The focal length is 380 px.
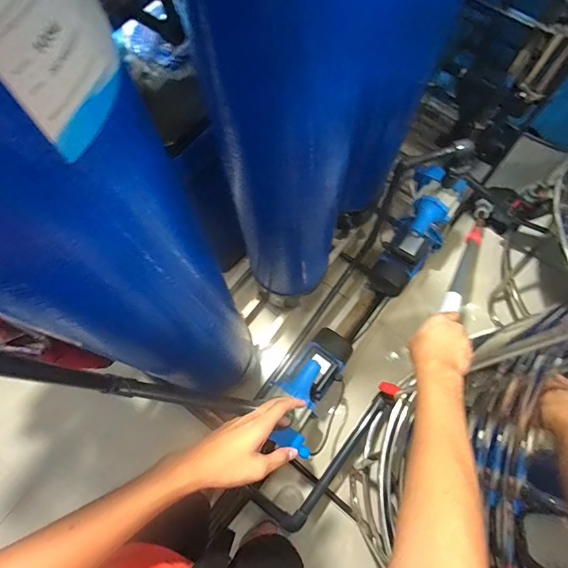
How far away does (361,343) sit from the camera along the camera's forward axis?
142.8 cm

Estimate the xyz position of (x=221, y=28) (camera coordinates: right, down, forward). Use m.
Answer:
(-0.079, -0.323, 0.480)

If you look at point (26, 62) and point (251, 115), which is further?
point (251, 115)

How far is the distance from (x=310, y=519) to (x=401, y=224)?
1.055 m

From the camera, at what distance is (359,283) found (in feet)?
4.691

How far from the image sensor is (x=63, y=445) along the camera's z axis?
1315 millimetres

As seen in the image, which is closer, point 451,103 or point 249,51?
point 249,51

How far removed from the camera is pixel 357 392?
1329 mm

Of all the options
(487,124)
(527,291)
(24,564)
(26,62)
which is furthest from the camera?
(527,291)

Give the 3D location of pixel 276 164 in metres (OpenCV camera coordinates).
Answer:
(-0.015, -0.226, 0.719)

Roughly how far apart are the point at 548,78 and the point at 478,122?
0.717ft

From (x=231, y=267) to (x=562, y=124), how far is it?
143.4 centimetres

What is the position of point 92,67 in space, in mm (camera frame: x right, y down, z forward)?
(-122, -138, 242)

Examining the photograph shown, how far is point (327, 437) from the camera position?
1304mm

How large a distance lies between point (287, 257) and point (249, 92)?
20.17 inches

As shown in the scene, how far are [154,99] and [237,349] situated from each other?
64.1cm

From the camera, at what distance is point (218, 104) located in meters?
0.581

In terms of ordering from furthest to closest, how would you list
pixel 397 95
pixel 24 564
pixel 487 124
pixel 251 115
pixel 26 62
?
1. pixel 487 124
2. pixel 397 95
3. pixel 251 115
4. pixel 24 564
5. pixel 26 62

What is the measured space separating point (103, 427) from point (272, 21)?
1322 mm

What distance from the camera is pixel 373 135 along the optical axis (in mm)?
1001

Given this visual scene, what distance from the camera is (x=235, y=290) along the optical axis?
149.6cm

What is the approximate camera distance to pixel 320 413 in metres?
1.354

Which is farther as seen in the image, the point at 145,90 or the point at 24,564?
the point at 145,90
